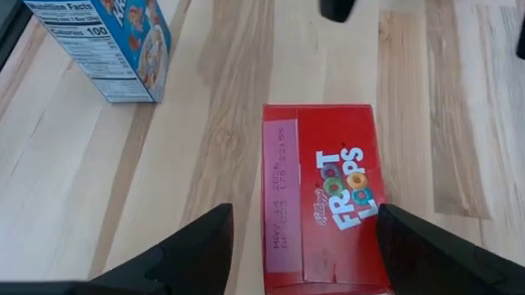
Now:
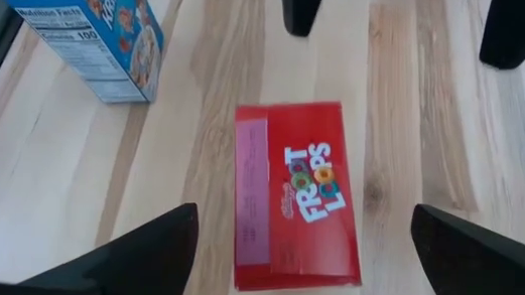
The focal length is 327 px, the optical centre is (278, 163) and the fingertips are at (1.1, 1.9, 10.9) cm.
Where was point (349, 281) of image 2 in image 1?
[384, 291]
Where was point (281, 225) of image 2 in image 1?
[314, 231]
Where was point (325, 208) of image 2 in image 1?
[358, 216]
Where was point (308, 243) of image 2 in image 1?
[341, 251]
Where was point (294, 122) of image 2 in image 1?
[326, 124]
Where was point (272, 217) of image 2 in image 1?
[304, 223]
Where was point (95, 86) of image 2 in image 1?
[101, 84]
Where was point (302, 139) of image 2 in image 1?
[334, 142]
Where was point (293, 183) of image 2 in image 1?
[326, 188]
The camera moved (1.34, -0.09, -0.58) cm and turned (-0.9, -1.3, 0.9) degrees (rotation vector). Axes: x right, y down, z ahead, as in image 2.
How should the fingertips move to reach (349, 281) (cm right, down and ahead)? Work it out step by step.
In image 1: (384, 291)
Lens distortion: small
Corrected for the turn = (384, 291) rotated by (0.9, 1.3, -0.9) degrees = (394, 284)
Parallax in x = 394 - 349 = 45 px
Pixels from centre = 394 - 278 = 116 px
Depth = (focal length × move right - pixels from centre × move ahead) / parallax = (327 × 1.34 - 116 × (-0.58)) / 45 = (438.18 - (-67.28)) / 45 = 505.46 / 45 = 11.2 cm
Right of the camera = (x - centre x) × depth / focal length = (349 - 278) × 11.2 / 327 = 2.4 cm
Down from the camera = (y - centre y) × depth / focal length = (281 - 163) × 11.2 / 327 = 4.0 cm
Offset = (right, down, depth) - fingertips = (2.4, 4.0, 11.2) - (1.1, 1.9, 10.9) = (1.3, 2.1, 0.3) cm
Between the fingers? no
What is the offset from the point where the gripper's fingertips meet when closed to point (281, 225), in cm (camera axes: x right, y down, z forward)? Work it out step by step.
In image 1: (314, 231)
Lens distortion: small
Corrected for the turn = (314, 231) rotated by (0.9, 1.3, -0.9) degrees = (322, 225)
Parallax in x = 322 - 281 = 41 px
Pixels from centre = 322 - 278 = 44 px
Depth = (focal length × move right - pixels from centre × move ahead) / parallax = (327 × 1.34 - 44 × (-0.58)) / 41 = (438.18 - (-25.52)) / 41 = 463.7 / 41 = 11.3 cm
Right of the camera = (x - centre x) × depth / focal length = (281 - 278) × 11.3 / 327 = 0.1 cm
Down from the camera = (y - centre y) × depth / focal length = (225 - 163) × 11.3 / 327 = 2.1 cm
Offset = (right, down, depth) - fingertips = (0.1, 2.1, 11.3) - (1.1, 1.9, 10.9) = (-1.0, 0.2, 0.4) cm
Between the fingers? yes
